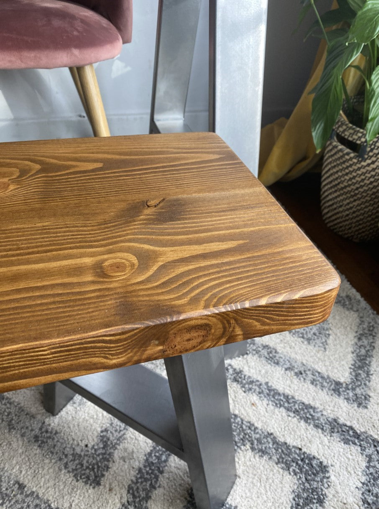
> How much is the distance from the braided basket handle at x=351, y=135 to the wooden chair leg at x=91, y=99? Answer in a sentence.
The distance is about 52.0 cm.
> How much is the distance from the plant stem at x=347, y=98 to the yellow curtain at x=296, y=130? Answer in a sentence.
The distance is about 22.6 cm.
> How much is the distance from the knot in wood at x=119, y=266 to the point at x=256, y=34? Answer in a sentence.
The distance is about 48.3 cm.
